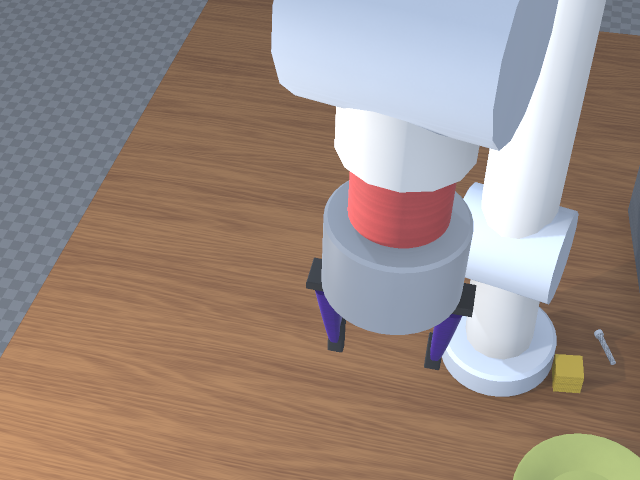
The block at (567, 373) and the spot at pixel (127, 116) sit about 164 centimeters from each other.
The distance from the camera to the spot at pixel (503, 121) is 40 centimeters.
The vector from the spot at pixel (463, 341) to the spot at pixel (503, 121) has a length of 63 centimeters.
The scene depth at the block at (567, 373) is 99 centimeters.
